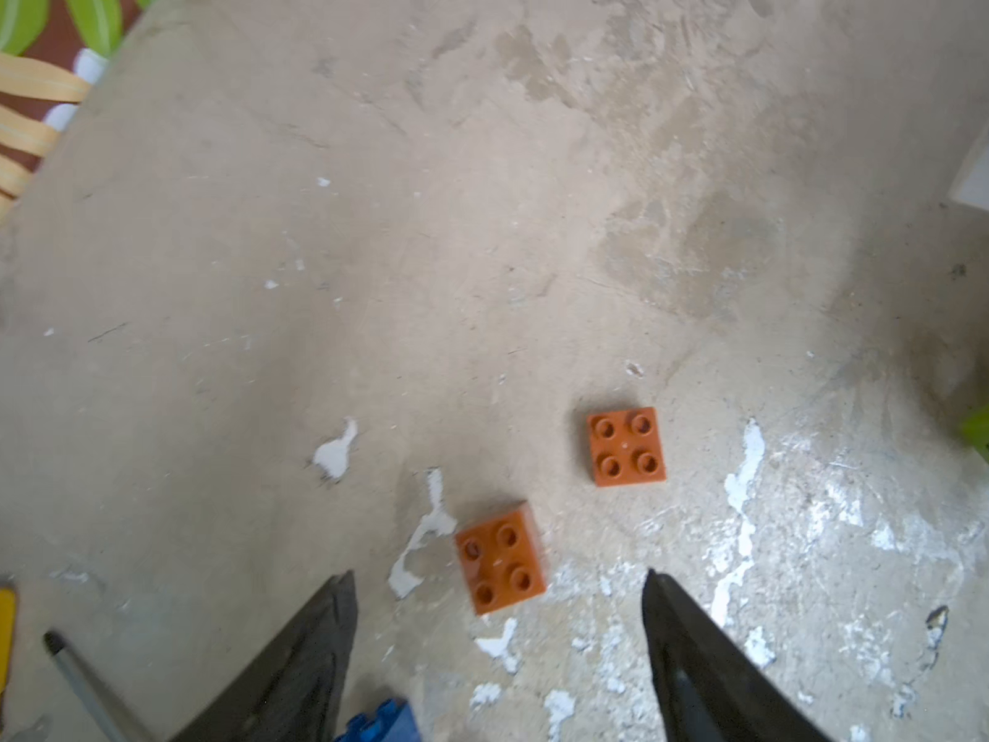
Prompt: Fingertips: closer than 20 cm to the orange brick?
Response: yes

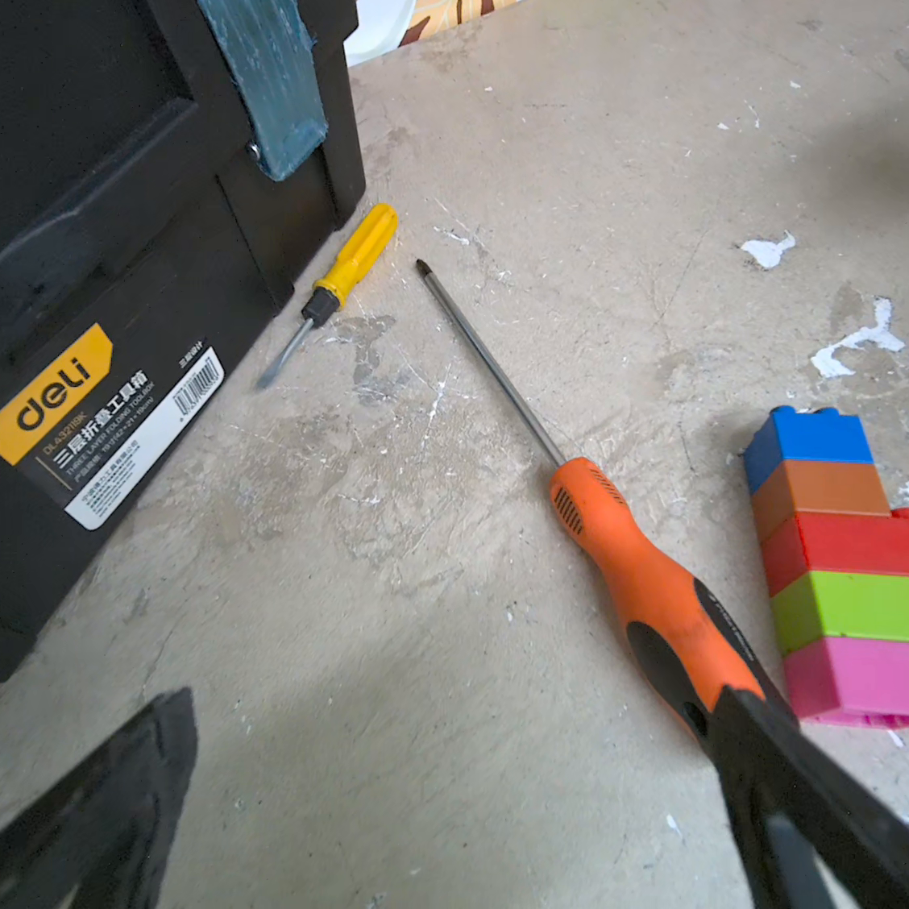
Prompt: Fingertips: closer than 20 cm to the orange-handled screwdriver seen at (638, 577)?
Response: yes

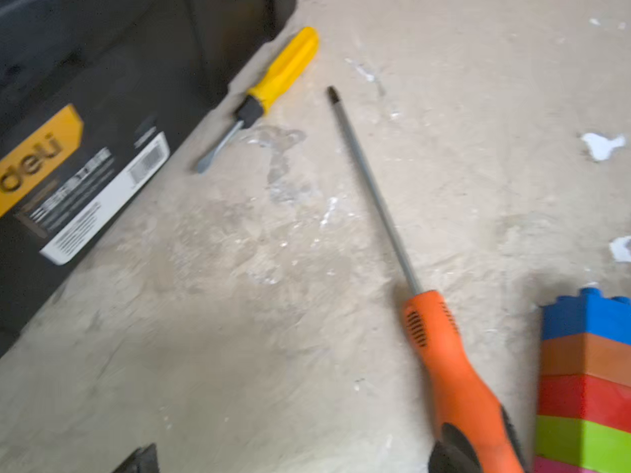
Prompt: Fingertips: closer than 10 cm to the yellow-handled screwdriver seen at (279, 74)?
Response: no

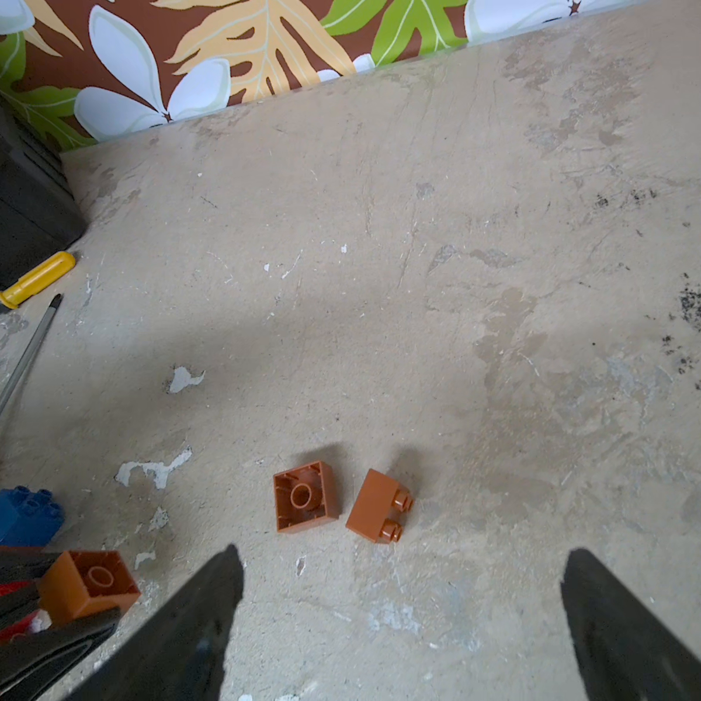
Prompt: Fingertips: closer than 8 cm to the brick seen at (88, 585)?
Response: no

